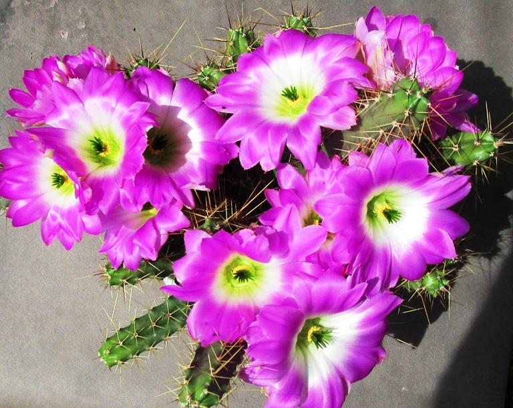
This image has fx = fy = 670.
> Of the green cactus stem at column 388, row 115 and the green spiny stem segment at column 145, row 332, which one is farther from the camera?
The green spiny stem segment is further away.
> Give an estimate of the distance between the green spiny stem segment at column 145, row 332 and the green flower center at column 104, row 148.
Best guess: 5.8 inches.
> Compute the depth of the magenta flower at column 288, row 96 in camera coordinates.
Approximately 13.8 inches.
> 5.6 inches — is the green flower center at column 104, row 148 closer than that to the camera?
No
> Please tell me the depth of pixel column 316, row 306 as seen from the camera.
Its depth is about 12.7 inches.
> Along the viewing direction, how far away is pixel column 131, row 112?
12.3 inches.
